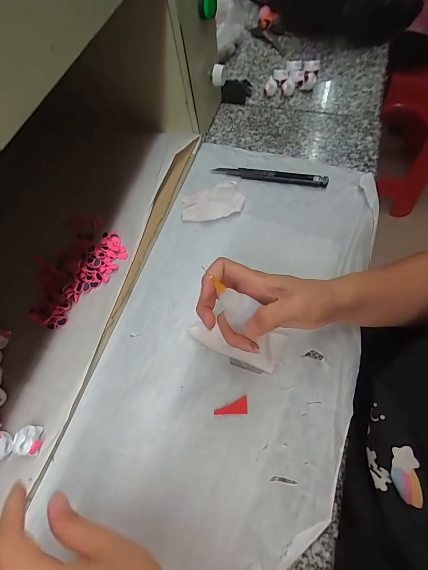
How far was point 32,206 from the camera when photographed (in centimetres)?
49.3

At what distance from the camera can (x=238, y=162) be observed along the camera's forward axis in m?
0.43

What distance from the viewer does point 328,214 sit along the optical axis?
382 millimetres

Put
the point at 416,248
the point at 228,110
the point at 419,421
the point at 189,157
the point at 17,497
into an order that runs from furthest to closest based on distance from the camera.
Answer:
the point at 416,248
the point at 228,110
the point at 189,157
the point at 419,421
the point at 17,497

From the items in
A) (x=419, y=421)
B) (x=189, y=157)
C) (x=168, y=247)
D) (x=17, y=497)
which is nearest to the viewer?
(x=17, y=497)

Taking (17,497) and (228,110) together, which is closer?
(17,497)

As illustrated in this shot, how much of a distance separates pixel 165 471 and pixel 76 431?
0.335 ft

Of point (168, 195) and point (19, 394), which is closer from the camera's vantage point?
point (19, 394)

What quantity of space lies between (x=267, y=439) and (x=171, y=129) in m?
0.43

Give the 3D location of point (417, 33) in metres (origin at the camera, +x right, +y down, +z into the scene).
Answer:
(0.500, -0.618, 0.726)

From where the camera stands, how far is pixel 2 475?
276 millimetres

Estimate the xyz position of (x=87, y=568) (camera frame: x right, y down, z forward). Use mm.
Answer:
(-69, 154, 160)

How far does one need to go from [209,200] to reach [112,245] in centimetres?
14.3

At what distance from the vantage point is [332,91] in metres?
0.51

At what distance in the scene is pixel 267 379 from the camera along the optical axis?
30.3 cm

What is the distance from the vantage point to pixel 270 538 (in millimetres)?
252

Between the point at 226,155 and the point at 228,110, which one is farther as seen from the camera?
the point at 228,110

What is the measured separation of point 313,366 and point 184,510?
0.591ft

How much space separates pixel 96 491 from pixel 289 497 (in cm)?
17.7

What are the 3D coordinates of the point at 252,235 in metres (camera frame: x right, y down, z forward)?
(0.049, -0.062, 0.373)

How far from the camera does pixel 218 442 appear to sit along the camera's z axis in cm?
28.3

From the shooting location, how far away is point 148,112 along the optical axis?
0.43 meters

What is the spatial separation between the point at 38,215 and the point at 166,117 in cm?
27.3
